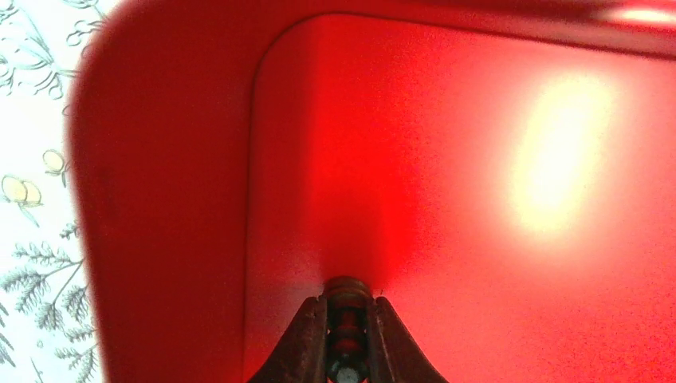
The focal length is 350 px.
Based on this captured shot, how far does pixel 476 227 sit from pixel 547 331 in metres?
0.043

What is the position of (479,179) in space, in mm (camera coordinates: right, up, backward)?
(38, 3, -92)

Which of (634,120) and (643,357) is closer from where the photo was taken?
(634,120)

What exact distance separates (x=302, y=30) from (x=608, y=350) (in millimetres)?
130

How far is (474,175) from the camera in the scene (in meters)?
0.092

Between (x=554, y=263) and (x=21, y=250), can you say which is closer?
(x=554, y=263)

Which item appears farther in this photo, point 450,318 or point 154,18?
point 450,318

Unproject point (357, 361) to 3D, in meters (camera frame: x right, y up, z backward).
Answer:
(0.004, -0.040, -0.081)

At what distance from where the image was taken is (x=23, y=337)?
137 millimetres

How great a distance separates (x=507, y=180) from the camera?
9.1 centimetres

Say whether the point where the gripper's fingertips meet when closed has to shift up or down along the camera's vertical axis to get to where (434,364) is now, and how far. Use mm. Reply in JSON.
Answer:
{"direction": "down", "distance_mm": 23}

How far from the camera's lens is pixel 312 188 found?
10.0cm

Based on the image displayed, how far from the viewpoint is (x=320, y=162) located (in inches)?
3.83

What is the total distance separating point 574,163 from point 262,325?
106 millimetres

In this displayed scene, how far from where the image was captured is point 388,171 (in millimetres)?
95

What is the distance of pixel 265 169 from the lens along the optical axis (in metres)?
0.100

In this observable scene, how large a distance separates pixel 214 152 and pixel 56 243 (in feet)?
0.231

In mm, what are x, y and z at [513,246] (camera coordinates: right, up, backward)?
(49, -16, -97)

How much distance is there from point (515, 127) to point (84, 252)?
140 millimetres

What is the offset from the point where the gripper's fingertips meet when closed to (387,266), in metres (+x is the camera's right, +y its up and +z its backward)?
(0.013, 0.011, -0.010)

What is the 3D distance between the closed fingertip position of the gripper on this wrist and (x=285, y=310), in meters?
0.029

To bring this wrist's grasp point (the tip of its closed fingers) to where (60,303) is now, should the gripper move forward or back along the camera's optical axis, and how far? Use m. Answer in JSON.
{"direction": "forward", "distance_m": 0.032}

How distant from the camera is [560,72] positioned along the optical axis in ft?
0.266

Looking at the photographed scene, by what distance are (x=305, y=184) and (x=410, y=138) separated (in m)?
0.032

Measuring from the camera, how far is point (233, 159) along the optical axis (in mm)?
98
